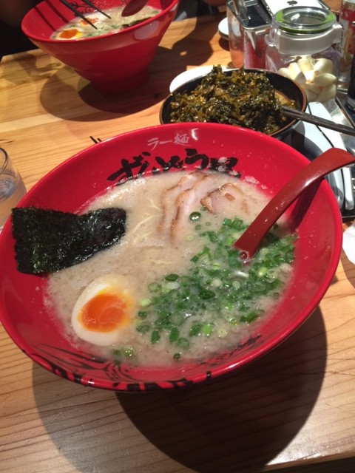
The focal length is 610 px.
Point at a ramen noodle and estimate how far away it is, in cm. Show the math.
Position in the image: (174, 271)
Endpoints: (67, 329), (285, 222)
Apparent size = sqrt((285 - 67)**2 + (329 - 222)**2) = 243 px
True size ~ 18.5 cm
Depth = focal length * true size / apparent size = 610 * 18.5 / 243 = 46.4 cm
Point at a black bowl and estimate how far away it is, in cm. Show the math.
Position in the image: (274, 82)
Endpoints: (168, 97), (305, 97)
Apparent size = 305 - 168 = 137 px
True size ~ 13.3 cm
Depth = focal length * true size / apparent size = 610 * 13.3 / 137 = 59.2 cm
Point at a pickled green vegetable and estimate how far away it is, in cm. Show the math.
Position in the image: (231, 101)
Endpoints: (172, 98), (293, 104)
Apparent size = sqrt((293 - 172)**2 + (104 - 98)**2) = 121 px
True size ~ 11.4 cm
Depth = focal length * true size / apparent size = 610 * 11.4 / 121 = 57.5 cm
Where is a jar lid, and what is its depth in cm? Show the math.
Position in the image: (304, 30)
Endpoints: (265, 35), (342, 27)
Apparent size = sqrt((342 - 265)**2 + (35 - 27)**2) = 77 px
True size ~ 7.7 cm
Depth = focal length * true size / apparent size = 610 * 7.7 / 77 = 61.0 cm
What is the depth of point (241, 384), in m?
0.445
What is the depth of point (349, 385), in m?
0.437
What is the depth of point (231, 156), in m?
0.529
